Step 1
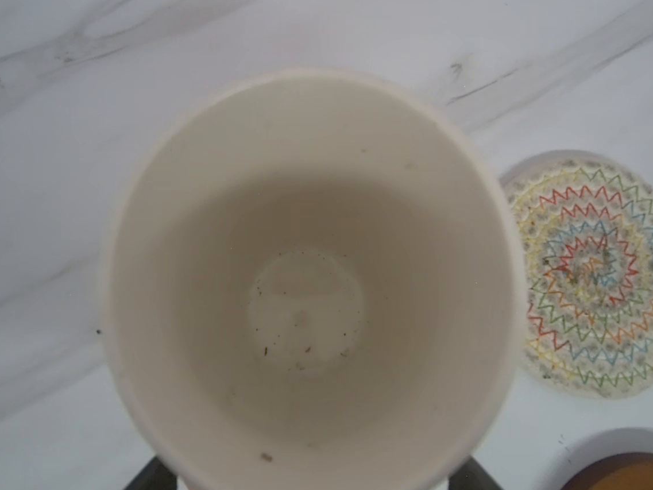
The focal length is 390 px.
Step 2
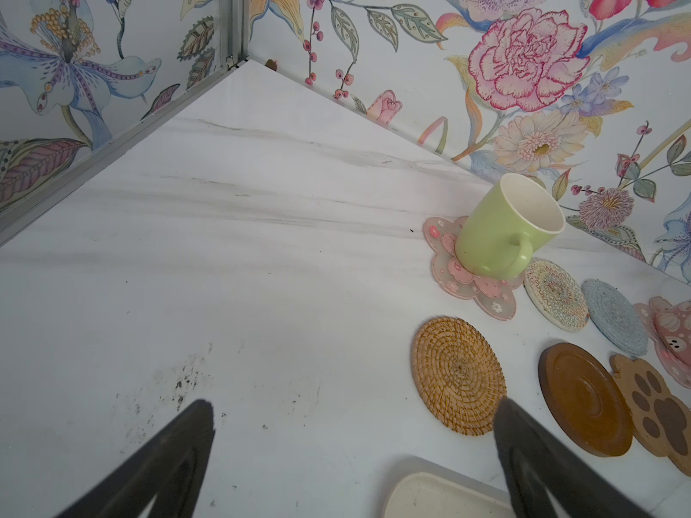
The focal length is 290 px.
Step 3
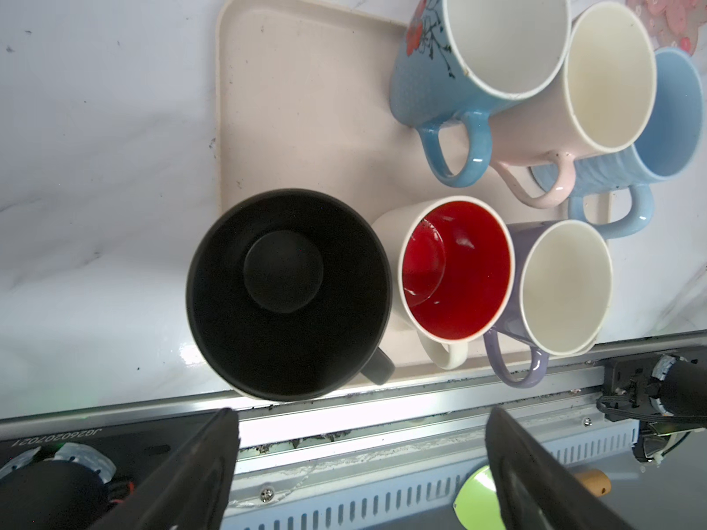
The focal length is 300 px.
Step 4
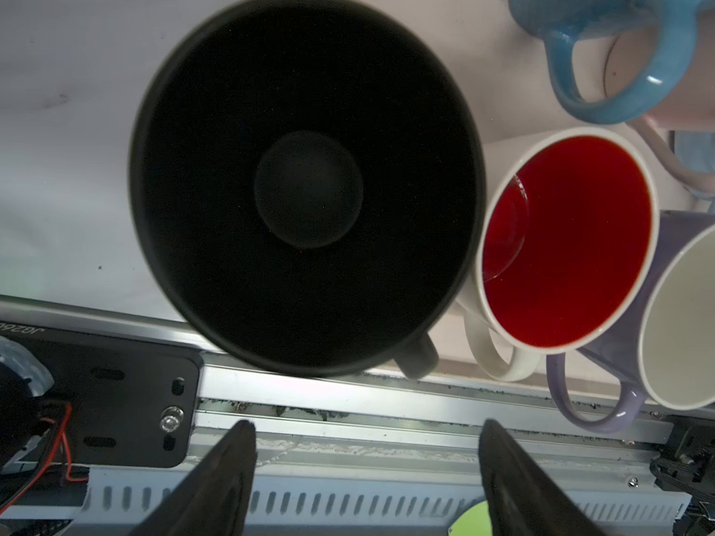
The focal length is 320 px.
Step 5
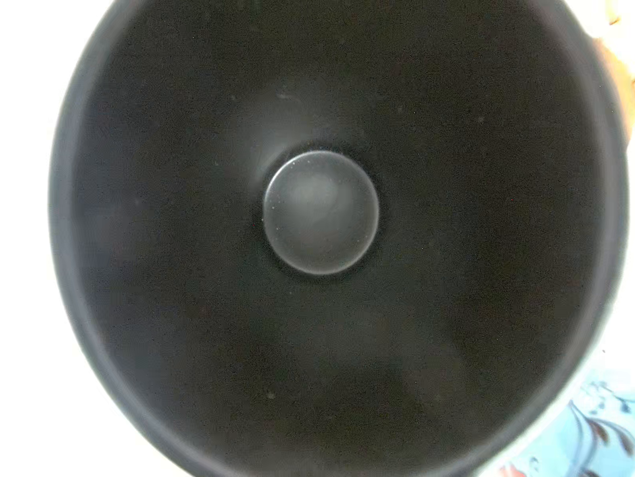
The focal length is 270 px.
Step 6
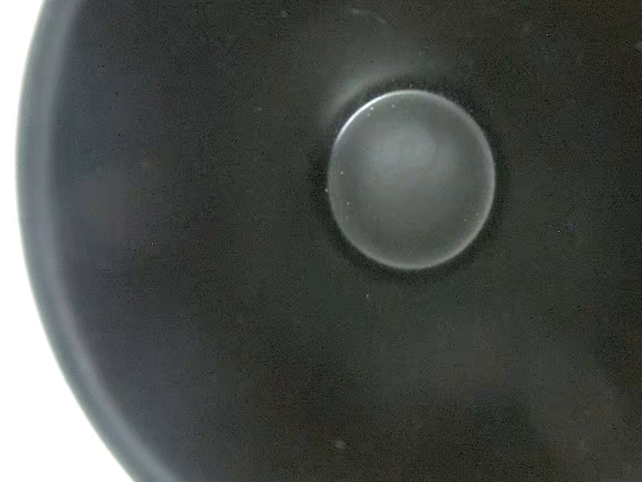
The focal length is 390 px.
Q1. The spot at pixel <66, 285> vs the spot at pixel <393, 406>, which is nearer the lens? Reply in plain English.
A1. The spot at pixel <66, 285> is nearer.

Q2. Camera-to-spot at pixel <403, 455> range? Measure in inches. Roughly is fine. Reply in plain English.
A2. Somewhere near 3 inches.

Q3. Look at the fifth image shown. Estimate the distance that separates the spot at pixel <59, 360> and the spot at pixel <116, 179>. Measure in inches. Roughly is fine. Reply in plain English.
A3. I'd say 8 inches.

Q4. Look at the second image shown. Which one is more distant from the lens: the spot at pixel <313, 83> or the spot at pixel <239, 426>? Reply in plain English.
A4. The spot at pixel <313, 83>, by depth.

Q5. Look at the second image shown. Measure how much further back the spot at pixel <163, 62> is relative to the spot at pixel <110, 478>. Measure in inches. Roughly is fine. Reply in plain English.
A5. I'd say 13 inches.

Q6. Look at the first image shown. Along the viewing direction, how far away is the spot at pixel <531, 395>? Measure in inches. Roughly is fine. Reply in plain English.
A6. Looks like 7 inches.

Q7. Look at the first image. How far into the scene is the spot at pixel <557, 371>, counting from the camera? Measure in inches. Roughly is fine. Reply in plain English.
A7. The depth is 7 inches.

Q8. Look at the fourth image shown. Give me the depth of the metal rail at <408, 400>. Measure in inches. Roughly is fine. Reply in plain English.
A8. About 9 inches from the camera.

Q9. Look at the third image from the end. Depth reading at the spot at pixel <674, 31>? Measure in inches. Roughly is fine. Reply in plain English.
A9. It's roughly 4 inches from the lens.

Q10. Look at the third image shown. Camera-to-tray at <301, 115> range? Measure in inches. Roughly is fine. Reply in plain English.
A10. The depth is 9 inches.

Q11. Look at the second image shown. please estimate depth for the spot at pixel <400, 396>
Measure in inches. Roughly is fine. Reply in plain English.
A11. Estimated at 10 inches.

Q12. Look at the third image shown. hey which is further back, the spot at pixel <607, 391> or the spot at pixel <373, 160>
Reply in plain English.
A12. The spot at pixel <607, 391> is deeper.

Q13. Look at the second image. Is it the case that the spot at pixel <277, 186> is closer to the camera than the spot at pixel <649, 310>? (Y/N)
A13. Y

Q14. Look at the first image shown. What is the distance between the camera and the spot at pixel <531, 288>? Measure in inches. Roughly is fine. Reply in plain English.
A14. 7 inches.

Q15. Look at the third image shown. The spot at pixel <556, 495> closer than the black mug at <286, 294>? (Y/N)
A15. Y

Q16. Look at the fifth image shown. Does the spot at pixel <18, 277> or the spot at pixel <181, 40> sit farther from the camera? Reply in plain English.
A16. The farther one is the spot at pixel <18, 277>.

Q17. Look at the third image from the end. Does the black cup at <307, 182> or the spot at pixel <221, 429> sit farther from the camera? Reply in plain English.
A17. The spot at pixel <221, 429>.

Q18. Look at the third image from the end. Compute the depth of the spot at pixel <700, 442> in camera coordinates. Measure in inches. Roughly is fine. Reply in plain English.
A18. Roughly 11 inches from the viewpoint.

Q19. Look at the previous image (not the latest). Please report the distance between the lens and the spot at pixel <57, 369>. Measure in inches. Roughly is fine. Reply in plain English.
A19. Approximately 7 inches.

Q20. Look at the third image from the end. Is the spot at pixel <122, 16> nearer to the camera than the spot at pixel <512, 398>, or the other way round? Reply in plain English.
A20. Should be the spot at pixel <122, 16>.

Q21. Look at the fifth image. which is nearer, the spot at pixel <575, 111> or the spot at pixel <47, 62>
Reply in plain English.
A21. I'd say the spot at pixel <575, 111>.

